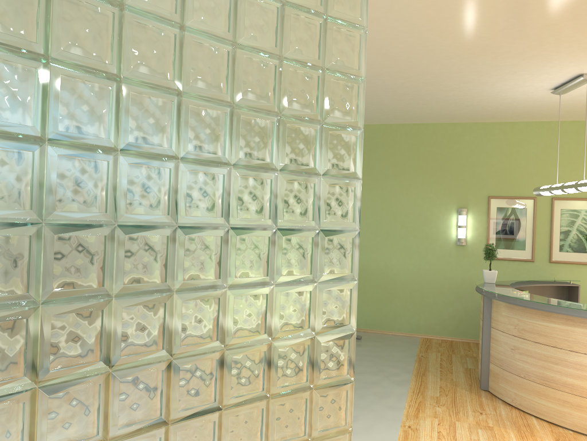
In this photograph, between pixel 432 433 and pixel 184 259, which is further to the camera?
pixel 432 433

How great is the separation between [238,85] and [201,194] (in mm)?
384

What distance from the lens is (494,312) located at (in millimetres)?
5600

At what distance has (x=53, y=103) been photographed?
4.10 ft

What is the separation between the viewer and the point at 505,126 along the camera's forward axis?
7982 mm

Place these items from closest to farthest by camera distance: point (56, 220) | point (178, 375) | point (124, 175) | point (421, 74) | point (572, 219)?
point (56, 220)
point (124, 175)
point (178, 375)
point (421, 74)
point (572, 219)

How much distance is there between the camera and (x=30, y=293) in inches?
48.2

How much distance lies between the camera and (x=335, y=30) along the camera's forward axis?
1936 mm

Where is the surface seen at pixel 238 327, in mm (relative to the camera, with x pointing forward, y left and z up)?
(1705, 184, -359)

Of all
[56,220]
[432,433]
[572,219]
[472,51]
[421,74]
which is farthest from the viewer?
[572,219]

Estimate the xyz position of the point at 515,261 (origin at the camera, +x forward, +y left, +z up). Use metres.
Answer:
(7.92, -3.46, -0.64)

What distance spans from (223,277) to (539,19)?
371 centimetres

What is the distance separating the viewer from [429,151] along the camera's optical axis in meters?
8.31

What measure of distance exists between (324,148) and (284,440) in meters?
1.08

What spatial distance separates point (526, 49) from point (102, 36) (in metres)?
4.44

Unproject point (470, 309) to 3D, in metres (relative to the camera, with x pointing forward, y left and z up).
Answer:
(8.10, -2.83, -1.41)

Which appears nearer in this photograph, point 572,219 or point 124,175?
point 124,175

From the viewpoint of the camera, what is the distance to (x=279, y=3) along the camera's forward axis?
1.78 meters

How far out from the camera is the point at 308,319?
1.90 m

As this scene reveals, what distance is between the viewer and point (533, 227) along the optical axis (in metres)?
7.83

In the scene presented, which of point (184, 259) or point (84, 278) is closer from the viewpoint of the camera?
point (84, 278)

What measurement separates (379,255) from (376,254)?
52 mm

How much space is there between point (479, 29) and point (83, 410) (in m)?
4.21
